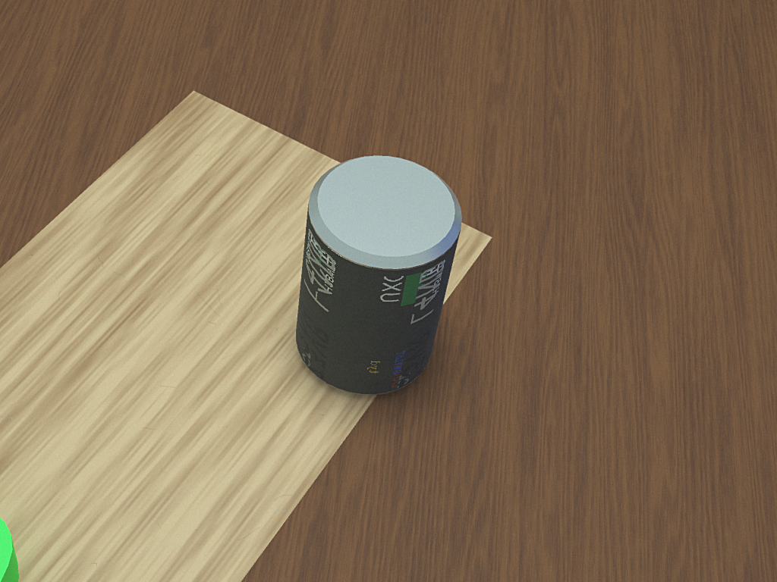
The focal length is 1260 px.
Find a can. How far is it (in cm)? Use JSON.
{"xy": [375, 273], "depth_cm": 58.3}
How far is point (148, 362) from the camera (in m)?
0.660
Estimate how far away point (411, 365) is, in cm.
65.2
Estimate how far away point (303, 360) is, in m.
0.666
